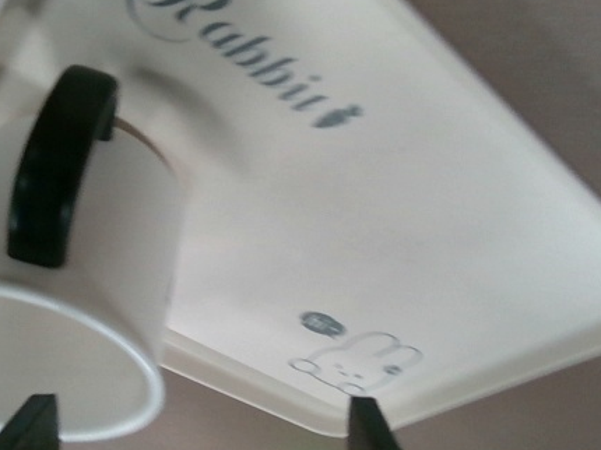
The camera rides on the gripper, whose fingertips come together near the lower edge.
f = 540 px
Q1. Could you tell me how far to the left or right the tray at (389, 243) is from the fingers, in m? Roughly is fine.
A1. Looks like 0.08 m right.

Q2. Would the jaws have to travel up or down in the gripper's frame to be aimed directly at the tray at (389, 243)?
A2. It's up.

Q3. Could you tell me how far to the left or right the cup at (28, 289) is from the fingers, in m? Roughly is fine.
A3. Looks like 0.04 m left.

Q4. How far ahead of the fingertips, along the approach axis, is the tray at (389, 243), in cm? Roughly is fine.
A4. I'd say 8 cm.

